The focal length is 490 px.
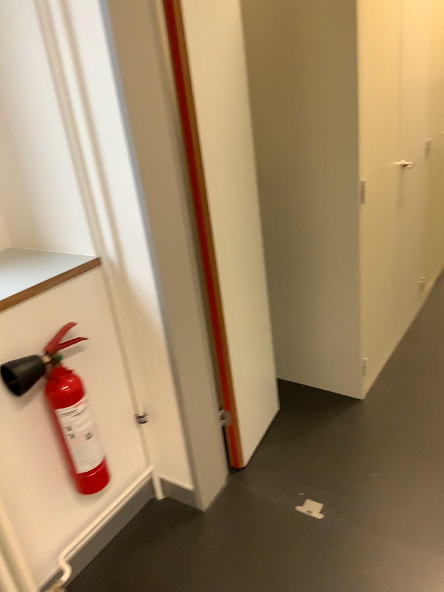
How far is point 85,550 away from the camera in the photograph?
1649 mm

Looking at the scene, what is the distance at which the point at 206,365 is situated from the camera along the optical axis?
1.73 m

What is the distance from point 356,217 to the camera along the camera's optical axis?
196cm

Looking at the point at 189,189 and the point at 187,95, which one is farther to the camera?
the point at 189,189

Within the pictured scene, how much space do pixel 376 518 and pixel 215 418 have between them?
0.64 m

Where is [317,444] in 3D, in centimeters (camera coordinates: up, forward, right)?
(-63, 201, 39)

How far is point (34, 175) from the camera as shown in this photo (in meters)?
1.55

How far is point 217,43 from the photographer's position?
1539 millimetres

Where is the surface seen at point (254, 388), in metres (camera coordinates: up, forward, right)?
(-0.41, 2.02, 0.14)

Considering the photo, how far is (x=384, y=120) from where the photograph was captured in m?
2.04

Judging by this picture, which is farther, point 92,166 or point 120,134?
point 92,166

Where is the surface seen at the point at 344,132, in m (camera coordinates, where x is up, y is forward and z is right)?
(0.59, 1.83, 0.46)

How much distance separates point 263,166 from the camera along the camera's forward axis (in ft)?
6.82

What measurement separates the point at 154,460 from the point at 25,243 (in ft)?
3.01

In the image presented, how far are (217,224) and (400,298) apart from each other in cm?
147

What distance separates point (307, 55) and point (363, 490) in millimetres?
1589

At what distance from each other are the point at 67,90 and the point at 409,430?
1780mm

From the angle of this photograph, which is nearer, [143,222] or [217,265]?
[143,222]

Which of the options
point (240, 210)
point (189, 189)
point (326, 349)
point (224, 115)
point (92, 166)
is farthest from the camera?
point (326, 349)

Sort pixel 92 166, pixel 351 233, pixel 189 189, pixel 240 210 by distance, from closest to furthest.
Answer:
pixel 92 166 < pixel 189 189 < pixel 240 210 < pixel 351 233

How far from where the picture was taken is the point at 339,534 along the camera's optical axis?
161 cm

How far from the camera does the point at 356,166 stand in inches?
73.8

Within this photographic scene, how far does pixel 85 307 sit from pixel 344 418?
1254mm
